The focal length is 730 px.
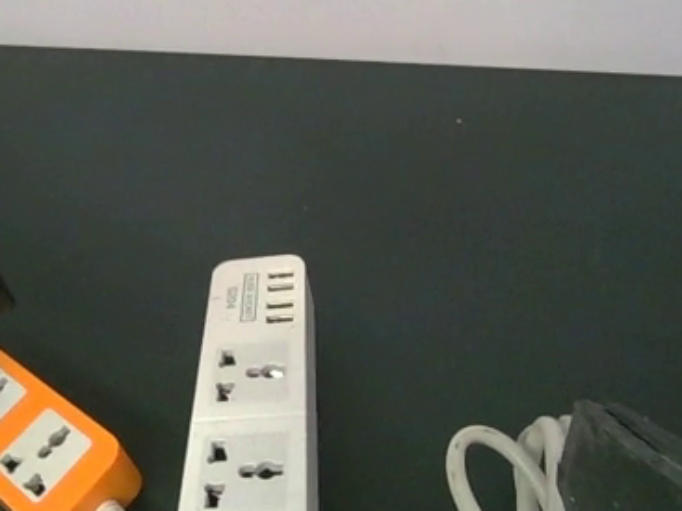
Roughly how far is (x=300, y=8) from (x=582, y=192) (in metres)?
0.262

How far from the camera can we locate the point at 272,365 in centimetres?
32.5

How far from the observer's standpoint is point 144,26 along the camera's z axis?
616 mm

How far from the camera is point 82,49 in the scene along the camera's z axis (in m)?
0.627

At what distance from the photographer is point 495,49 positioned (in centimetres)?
54.5

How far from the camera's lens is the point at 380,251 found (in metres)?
0.418

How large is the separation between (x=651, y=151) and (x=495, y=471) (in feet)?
0.755

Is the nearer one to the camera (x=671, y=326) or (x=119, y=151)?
(x=671, y=326)

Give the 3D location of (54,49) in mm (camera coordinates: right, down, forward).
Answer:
(-265, -191, 634)

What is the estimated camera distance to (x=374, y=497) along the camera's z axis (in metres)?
0.323

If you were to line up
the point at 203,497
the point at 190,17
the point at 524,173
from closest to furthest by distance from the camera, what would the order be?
the point at 203,497 < the point at 524,173 < the point at 190,17

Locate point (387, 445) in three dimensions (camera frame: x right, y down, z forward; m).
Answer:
(0.019, 0.084, 0.338)

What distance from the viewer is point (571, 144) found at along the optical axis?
0.466 meters

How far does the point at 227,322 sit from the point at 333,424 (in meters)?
0.068

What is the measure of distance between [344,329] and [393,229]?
0.248 ft

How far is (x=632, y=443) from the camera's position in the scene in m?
0.087

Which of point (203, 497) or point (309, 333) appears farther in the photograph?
point (309, 333)

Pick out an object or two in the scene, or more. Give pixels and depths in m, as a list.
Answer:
- white strip [251,422]: 0.300 m
